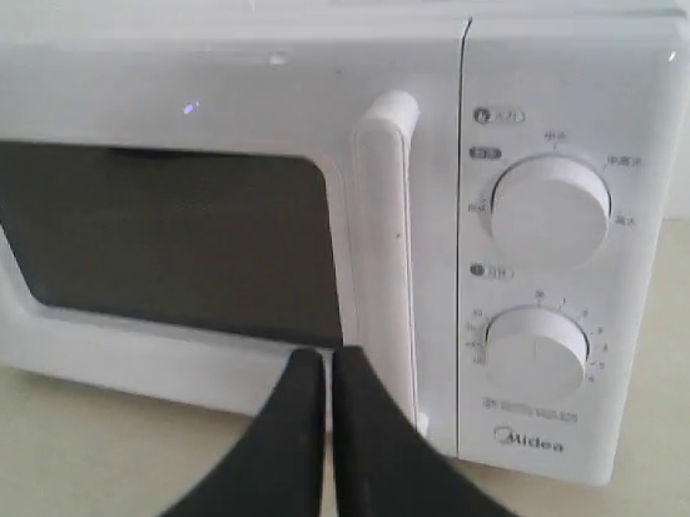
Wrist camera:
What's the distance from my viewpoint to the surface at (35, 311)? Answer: 455 mm
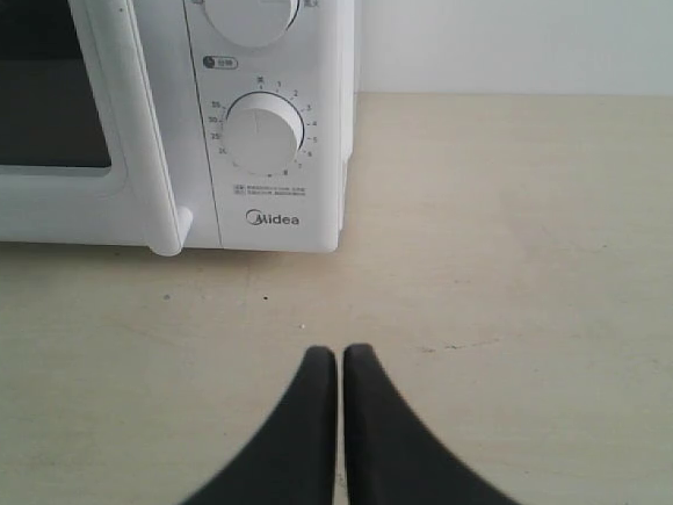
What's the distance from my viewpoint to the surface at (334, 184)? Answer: 367 mm
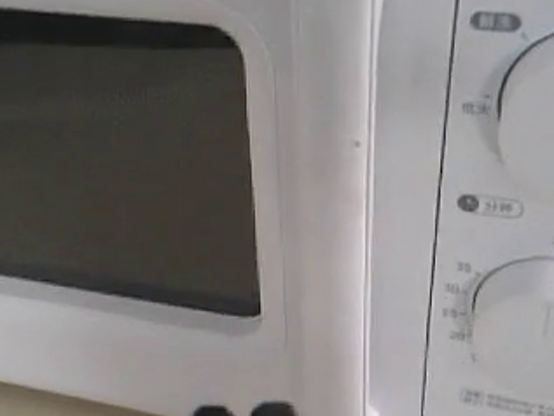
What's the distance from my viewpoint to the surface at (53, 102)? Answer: 316 mm
